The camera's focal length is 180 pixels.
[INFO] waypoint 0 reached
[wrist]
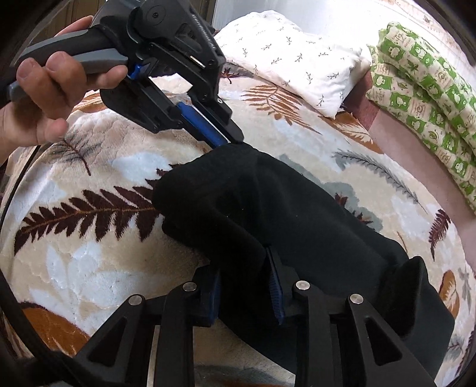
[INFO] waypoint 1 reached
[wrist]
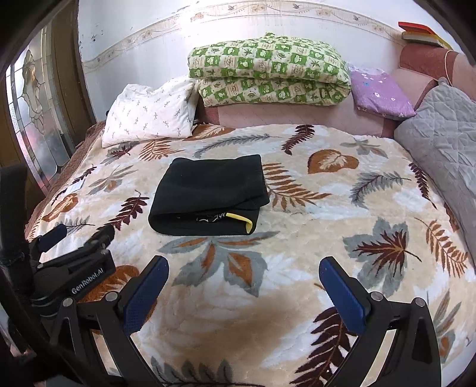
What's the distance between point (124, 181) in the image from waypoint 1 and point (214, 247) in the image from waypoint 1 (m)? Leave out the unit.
0.316
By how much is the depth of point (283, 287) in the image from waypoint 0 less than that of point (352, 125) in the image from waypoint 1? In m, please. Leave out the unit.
0.445
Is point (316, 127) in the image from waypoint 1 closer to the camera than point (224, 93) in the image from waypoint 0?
nope
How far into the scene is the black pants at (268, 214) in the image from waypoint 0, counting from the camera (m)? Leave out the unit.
0.116
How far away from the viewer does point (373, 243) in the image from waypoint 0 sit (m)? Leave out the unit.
0.138
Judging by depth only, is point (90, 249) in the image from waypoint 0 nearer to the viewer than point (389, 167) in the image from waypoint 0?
yep
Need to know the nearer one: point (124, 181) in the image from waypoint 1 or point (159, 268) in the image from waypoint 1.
point (159, 268) in the image from waypoint 1
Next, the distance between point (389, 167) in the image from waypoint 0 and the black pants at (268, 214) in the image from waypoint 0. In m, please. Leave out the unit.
0.332
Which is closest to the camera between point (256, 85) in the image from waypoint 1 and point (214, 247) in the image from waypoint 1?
point (214, 247) in the image from waypoint 1
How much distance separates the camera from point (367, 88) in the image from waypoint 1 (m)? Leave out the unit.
0.443
